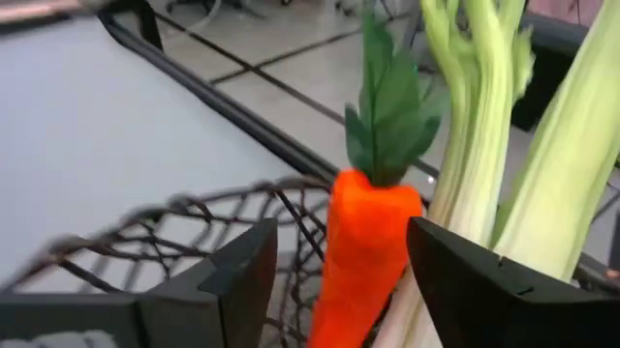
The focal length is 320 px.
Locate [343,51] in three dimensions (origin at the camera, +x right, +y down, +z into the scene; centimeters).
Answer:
(25.2, -97.2, 245.2)

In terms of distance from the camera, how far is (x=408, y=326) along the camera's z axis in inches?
4.79

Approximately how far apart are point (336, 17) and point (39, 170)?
10.148 feet

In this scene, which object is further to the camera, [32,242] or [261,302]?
[32,242]

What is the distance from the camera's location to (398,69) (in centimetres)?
11.2

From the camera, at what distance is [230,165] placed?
311 millimetres

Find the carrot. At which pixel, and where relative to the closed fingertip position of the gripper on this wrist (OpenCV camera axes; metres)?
(363, 243), offset (0.010, 0.008, 0.014)

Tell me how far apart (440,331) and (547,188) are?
0.068 metres

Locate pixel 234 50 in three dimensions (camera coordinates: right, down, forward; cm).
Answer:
(-55.7, -91.2, 228.0)

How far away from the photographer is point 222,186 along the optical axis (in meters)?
0.292

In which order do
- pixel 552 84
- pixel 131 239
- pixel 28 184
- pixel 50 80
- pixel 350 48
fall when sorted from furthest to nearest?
pixel 350 48
pixel 552 84
pixel 50 80
pixel 28 184
pixel 131 239

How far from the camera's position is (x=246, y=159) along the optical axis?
1.050 ft

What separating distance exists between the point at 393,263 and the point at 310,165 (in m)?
0.186

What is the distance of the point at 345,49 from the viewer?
8.153 feet

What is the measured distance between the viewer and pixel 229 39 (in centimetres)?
240.9

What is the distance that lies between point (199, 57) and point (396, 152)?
2.376 meters

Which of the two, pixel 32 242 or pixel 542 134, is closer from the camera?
pixel 542 134

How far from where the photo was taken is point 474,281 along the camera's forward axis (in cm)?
6.8
